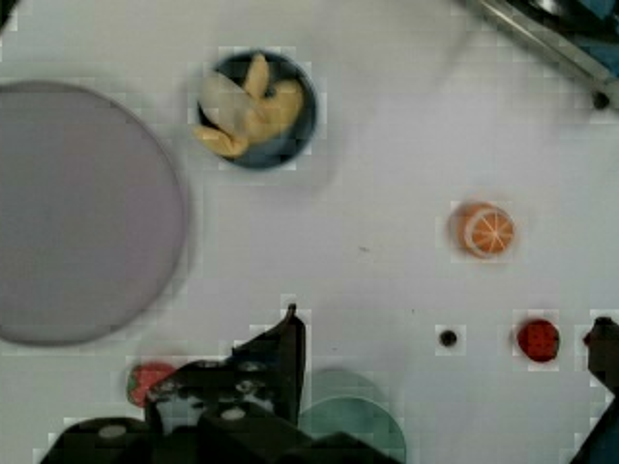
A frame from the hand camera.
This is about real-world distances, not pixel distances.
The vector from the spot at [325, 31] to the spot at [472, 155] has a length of 19.3 cm.
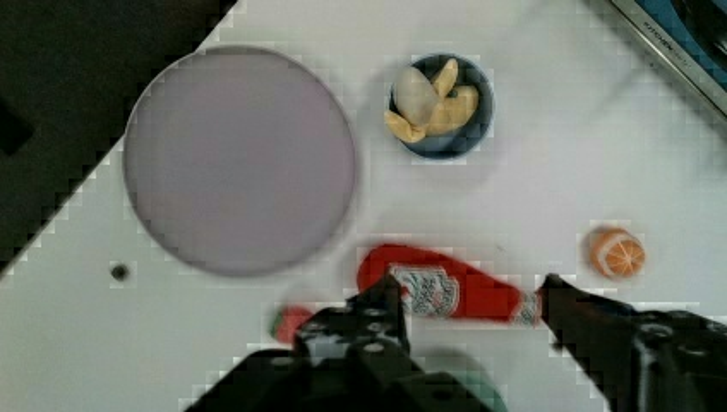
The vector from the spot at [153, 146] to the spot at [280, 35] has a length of 18.3 cm.
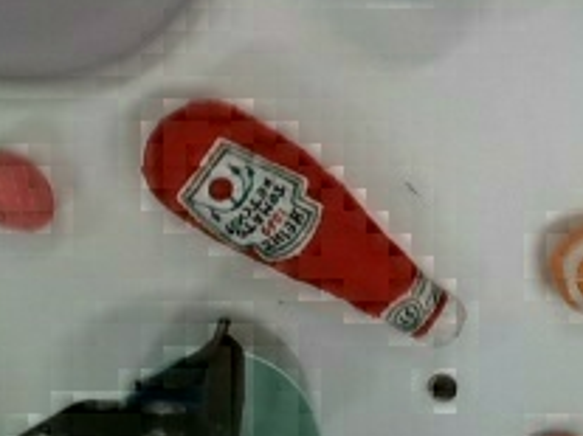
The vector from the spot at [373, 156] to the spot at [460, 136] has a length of 5.7 cm.
